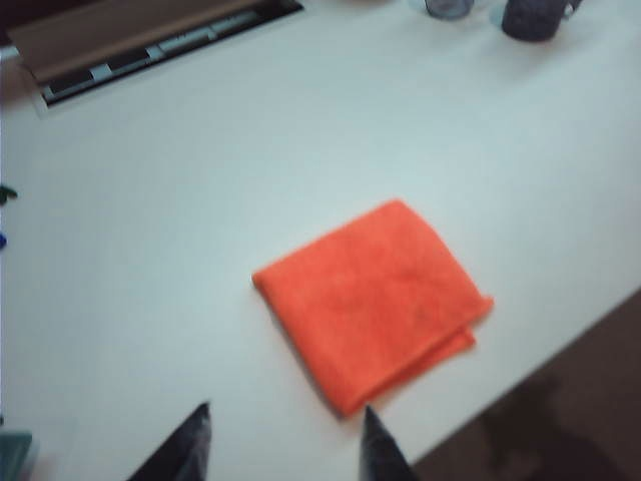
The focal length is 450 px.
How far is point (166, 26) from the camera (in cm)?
65.7
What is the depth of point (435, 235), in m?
0.407
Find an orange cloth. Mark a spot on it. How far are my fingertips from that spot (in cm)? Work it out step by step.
Where the fingertips would meet: pixel (284, 424), depth ~ 9.5 cm
Orange cloth: pixel (376, 302), depth ~ 37.4 cm
Forward = object depth - fingertip depth = 37.4 - 9.5 = 27.9 cm
Right of the fingertips ~ 4.8 cm
Down from the fingertips ~ 1.2 cm
Total distance = sqrt(forward**2 + right**2 + down**2) = sqrt(27.9**2 + 4.8**2 + 1.2**2) = 28.3 cm
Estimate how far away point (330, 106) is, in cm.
54.5
